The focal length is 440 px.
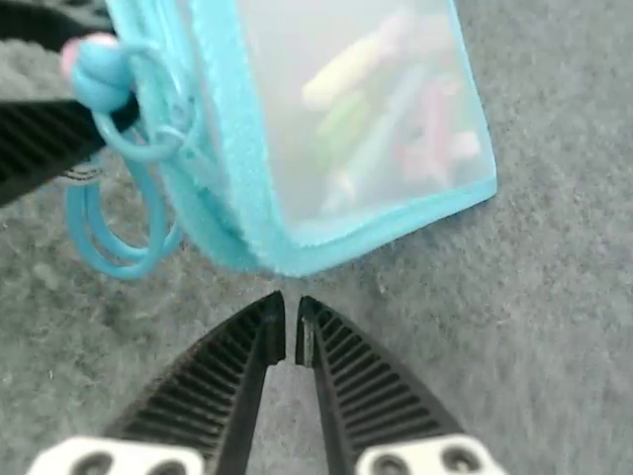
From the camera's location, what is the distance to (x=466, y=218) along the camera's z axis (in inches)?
9.99

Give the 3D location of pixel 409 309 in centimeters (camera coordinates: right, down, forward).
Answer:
(4.4, 3.7, 23.1)

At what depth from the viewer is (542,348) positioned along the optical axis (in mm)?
245

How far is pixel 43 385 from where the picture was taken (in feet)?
0.608

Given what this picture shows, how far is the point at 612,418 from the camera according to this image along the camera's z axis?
24.6 centimetres

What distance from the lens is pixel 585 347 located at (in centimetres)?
25.2

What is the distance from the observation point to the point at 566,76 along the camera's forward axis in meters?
0.303

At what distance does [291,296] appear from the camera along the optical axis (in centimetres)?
21.8

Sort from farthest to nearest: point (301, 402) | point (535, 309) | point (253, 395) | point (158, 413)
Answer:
point (535, 309) > point (301, 402) > point (253, 395) > point (158, 413)

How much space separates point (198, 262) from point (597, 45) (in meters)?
0.313

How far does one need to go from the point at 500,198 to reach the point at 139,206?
19.9cm

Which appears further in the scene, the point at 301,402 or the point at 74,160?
the point at 301,402

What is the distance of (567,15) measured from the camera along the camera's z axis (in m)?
0.317

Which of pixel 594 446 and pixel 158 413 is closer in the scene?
pixel 158 413

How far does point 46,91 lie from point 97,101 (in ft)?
0.407

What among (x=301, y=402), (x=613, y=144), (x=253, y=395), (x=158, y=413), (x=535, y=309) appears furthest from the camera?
(x=613, y=144)

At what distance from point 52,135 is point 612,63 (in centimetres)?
35.6

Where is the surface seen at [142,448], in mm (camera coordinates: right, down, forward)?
(-30, 35, 74)

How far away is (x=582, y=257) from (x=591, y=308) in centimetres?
3.0

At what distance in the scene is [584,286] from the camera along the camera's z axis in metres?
0.262

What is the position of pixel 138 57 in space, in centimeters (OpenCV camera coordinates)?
(-4.8, -4.6, 11.5)

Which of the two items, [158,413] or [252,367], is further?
[252,367]

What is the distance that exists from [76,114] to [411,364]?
0.181 metres
